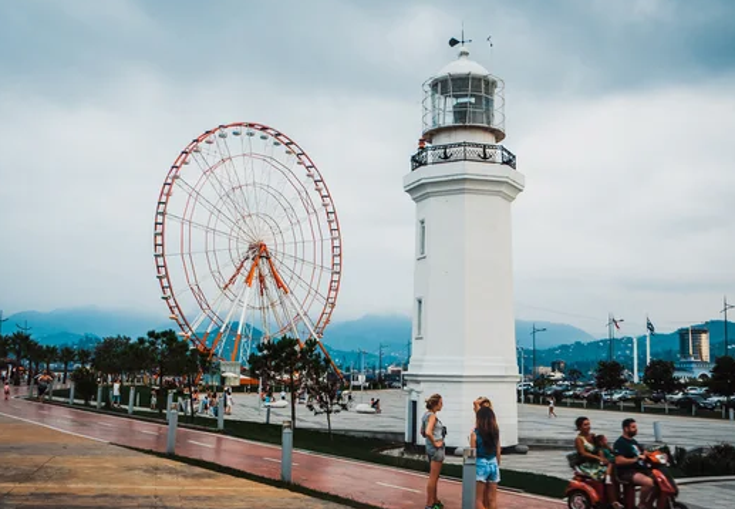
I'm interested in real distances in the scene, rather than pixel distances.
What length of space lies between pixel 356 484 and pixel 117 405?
2583 centimetres

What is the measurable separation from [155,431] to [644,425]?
25.8 m

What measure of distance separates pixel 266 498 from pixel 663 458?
5540 millimetres

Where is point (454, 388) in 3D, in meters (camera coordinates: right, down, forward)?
(2.64, 4.09, 23.37)

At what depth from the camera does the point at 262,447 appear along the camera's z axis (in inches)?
762

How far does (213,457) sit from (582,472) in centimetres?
789

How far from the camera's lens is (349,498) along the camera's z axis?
36.7ft

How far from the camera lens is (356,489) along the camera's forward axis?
41.3ft

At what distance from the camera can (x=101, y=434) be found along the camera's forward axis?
64.3 ft

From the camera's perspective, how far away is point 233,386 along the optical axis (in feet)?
210

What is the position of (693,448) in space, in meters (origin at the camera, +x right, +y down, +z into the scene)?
(10.47, 6.24, 24.63)

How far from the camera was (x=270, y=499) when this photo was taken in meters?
10.4

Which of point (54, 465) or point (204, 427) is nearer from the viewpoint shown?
point (54, 465)

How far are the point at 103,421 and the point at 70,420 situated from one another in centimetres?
103

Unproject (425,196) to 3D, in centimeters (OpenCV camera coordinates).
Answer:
(190, -188, 2501)

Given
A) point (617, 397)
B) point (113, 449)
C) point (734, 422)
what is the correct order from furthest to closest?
point (617, 397) → point (734, 422) → point (113, 449)

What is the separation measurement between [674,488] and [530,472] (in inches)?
288

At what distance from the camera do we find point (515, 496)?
13124 millimetres

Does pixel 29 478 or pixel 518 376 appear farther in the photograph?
pixel 518 376

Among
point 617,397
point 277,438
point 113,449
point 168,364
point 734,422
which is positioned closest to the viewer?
point 113,449

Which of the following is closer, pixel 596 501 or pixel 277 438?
pixel 596 501

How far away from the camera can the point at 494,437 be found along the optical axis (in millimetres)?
10111

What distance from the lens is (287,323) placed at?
154 ft
